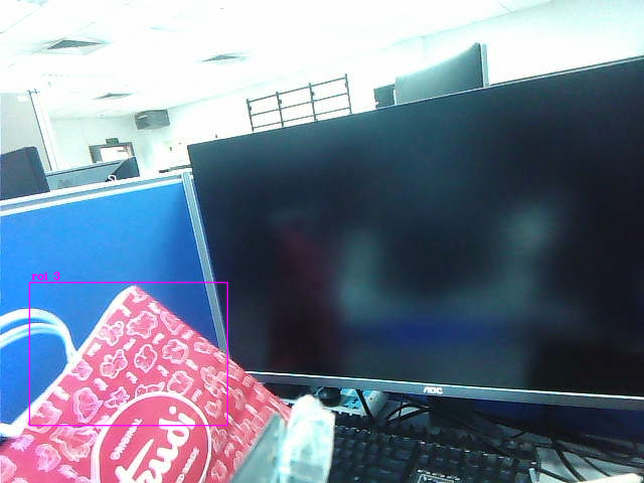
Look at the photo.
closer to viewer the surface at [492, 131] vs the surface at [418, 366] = the surface at [492, 131]
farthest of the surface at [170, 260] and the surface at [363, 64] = the surface at [363, 64]
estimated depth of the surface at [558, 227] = 49 cm
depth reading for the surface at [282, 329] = 66 cm
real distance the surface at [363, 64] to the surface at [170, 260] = 619 cm
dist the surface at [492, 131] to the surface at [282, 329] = 39 cm
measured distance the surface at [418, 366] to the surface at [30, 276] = 59 cm
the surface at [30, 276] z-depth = 70 cm
